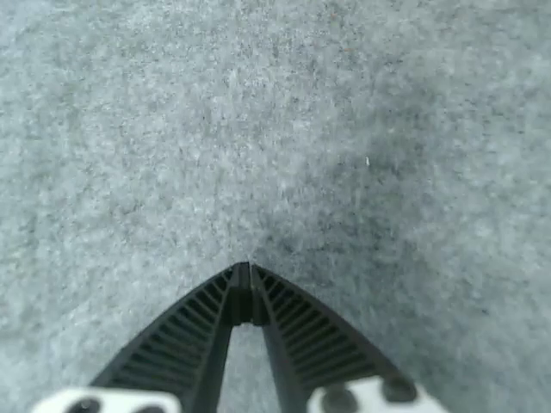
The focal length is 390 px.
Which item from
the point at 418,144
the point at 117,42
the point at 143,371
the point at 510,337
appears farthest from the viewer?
the point at 117,42

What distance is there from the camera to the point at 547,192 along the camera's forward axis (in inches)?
6.48

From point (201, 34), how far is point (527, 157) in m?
0.160

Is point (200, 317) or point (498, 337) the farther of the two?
point (498, 337)

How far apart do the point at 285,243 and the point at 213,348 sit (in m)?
0.076

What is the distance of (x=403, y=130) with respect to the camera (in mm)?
174

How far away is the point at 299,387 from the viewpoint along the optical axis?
0.079 metres

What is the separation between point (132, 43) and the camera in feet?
0.630

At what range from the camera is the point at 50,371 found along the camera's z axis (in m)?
0.156

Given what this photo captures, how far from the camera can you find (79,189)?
0.574ft

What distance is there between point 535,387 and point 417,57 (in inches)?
5.77

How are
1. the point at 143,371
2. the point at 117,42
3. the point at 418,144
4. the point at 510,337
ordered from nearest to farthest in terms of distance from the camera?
the point at 143,371, the point at 510,337, the point at 418,144, the point at 117,42

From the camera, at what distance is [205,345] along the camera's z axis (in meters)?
0.094

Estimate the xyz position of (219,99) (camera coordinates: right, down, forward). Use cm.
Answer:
(-2.5, -5.0, 18.2)

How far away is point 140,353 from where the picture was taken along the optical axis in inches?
3.47

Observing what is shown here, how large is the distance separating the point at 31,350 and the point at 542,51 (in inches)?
10.26

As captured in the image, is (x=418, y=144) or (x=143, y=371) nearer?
(x=143, y=371)

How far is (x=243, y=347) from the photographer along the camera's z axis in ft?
0.508

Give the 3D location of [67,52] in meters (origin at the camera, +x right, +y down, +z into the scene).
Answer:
(-0.102, -0.076, 0.192)

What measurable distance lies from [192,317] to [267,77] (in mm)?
122

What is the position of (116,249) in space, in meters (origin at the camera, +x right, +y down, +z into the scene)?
(-0.068, 0.018, 0.167)

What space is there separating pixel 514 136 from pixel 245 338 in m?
0.145
